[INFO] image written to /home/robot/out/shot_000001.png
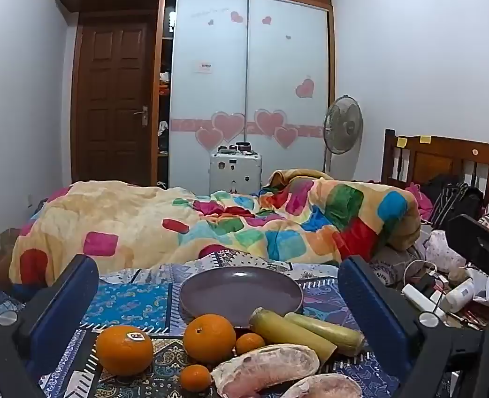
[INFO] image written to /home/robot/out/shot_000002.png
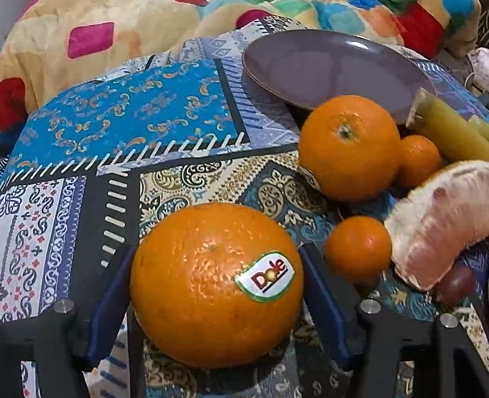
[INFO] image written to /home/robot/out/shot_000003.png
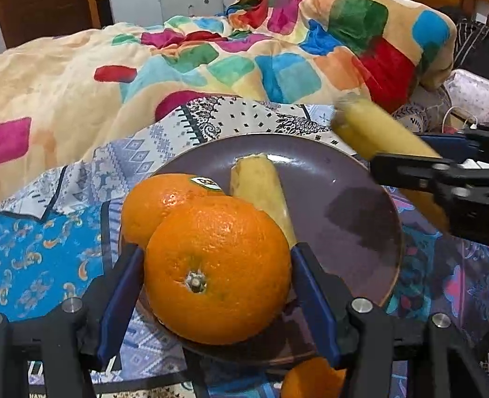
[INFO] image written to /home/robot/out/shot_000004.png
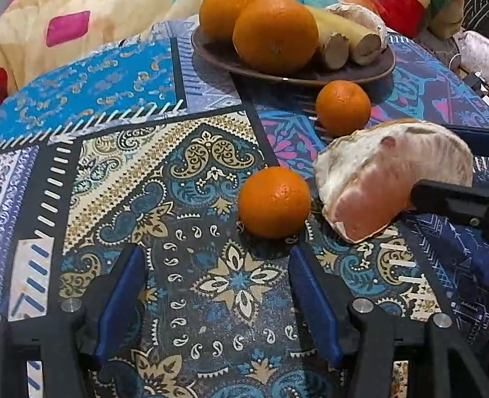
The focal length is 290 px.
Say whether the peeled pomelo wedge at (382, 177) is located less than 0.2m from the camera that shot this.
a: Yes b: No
a
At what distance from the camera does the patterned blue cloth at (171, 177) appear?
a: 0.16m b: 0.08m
a
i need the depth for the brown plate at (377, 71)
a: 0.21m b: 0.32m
a
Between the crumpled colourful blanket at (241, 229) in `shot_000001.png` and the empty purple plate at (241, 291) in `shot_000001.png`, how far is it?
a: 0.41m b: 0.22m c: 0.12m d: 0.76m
a
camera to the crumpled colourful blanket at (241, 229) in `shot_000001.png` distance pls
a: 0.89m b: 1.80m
a
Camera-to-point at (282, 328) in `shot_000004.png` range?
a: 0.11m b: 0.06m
a
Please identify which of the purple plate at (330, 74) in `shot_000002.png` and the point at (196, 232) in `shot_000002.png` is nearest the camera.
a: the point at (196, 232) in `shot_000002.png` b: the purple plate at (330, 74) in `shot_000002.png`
a
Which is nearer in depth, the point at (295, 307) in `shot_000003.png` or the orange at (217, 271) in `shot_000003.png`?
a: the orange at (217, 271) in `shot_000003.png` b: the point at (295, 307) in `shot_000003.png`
a
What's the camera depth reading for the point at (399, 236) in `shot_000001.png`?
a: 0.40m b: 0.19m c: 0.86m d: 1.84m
c
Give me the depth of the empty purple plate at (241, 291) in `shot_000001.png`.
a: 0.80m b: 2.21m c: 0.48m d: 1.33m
c
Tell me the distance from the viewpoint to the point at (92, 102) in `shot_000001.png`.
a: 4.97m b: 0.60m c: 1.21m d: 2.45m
d
